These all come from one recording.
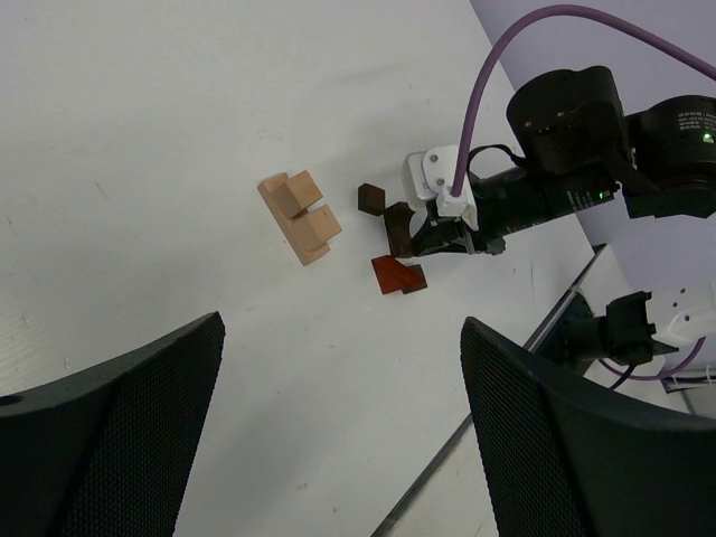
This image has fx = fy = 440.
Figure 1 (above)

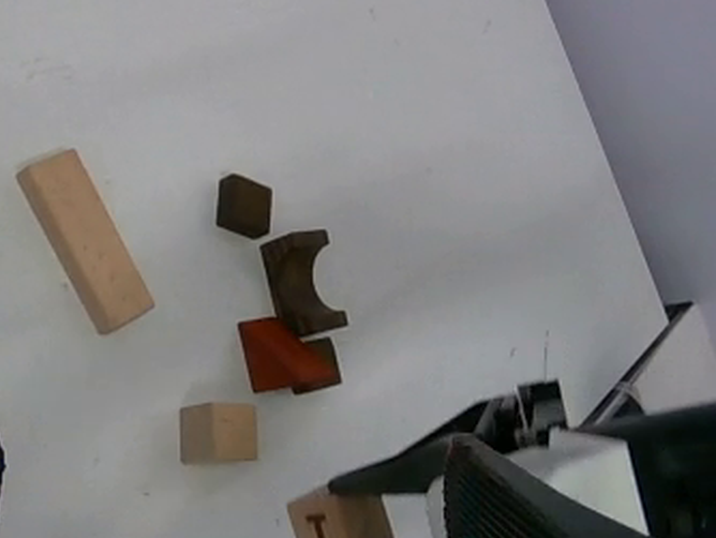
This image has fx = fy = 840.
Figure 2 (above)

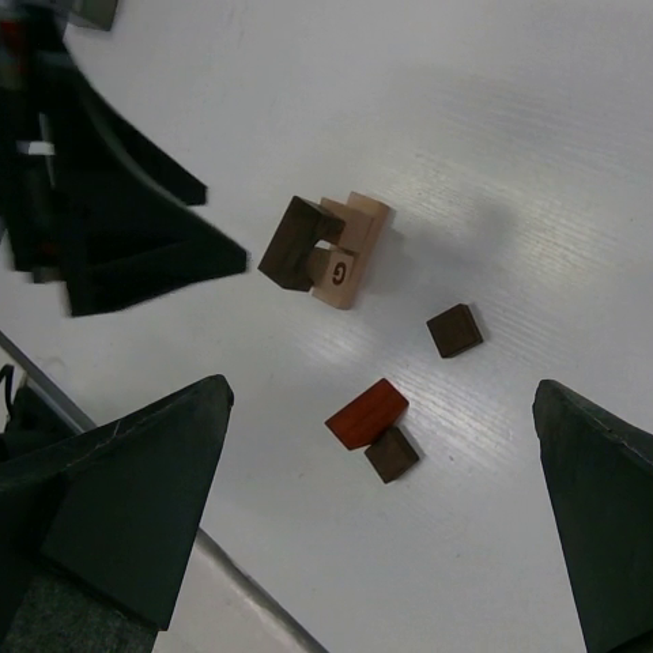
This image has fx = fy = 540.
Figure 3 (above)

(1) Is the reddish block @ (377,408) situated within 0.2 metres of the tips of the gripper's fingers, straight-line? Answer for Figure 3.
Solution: no
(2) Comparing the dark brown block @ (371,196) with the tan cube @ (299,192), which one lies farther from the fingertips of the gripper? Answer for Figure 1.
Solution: dark brown block
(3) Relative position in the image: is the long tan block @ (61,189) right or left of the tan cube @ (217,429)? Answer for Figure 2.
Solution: left
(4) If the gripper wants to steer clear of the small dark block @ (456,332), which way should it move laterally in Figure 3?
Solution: left
